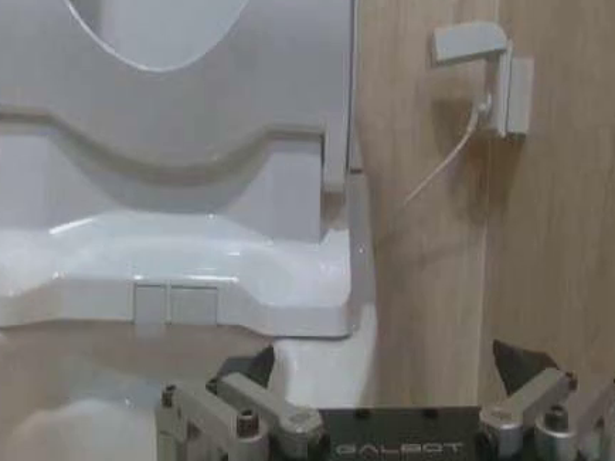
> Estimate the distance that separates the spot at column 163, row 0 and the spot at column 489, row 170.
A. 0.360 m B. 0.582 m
B
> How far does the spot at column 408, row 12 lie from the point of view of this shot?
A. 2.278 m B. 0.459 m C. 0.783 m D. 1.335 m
C
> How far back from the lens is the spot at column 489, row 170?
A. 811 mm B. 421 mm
A
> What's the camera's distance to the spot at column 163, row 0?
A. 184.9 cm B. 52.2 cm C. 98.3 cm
B
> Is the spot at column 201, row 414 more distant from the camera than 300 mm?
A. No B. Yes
A
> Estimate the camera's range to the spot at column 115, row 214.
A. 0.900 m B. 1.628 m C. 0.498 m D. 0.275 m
C
